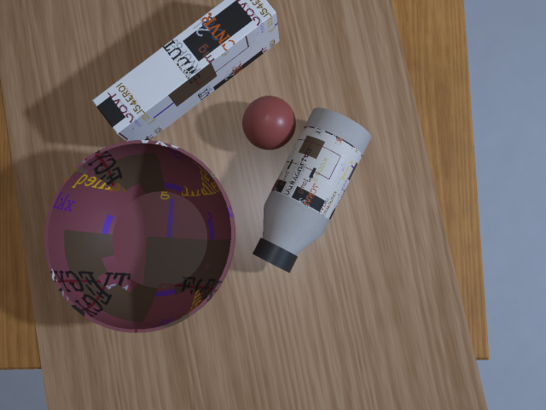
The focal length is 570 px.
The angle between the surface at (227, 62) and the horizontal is 90°.
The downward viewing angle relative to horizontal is 83°.
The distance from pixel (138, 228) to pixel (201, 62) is 13cm.
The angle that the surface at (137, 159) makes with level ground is 68°.
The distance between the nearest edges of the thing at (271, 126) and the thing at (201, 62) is 3cm.
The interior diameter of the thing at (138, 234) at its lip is 12cm.
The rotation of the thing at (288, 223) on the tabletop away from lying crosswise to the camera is 63°.
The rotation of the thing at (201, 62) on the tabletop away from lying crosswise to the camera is 38°.
